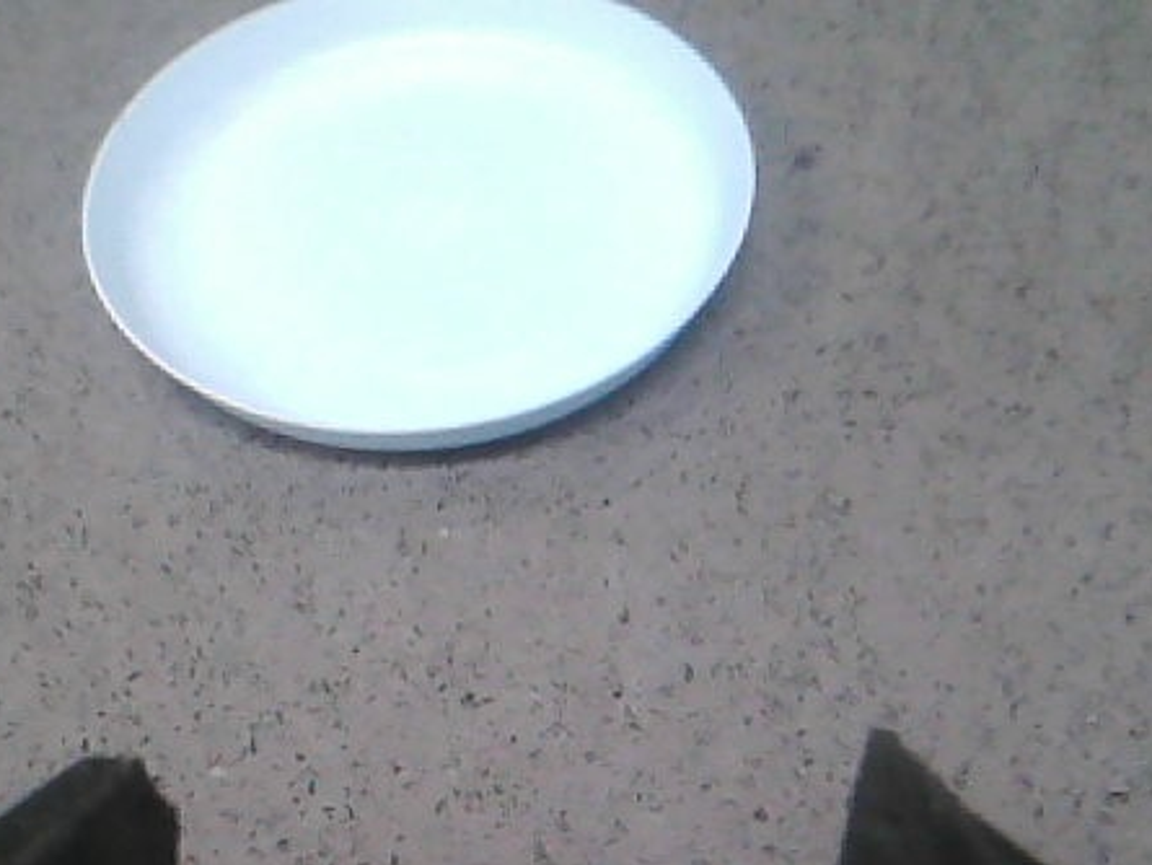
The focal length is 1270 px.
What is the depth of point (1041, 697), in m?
0.276
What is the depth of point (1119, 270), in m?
0.340
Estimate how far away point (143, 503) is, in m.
0.320
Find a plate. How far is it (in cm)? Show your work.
Position in the image: (387, 221)
Endpoints: (84, 225), (746, 225)
Apparent span = 746 - 84 = 662 px
True span ≈ 17.9 cm
Depth = focal length · true span / apparent span = 1270 · 17.9 / 662 = 34.3 cm
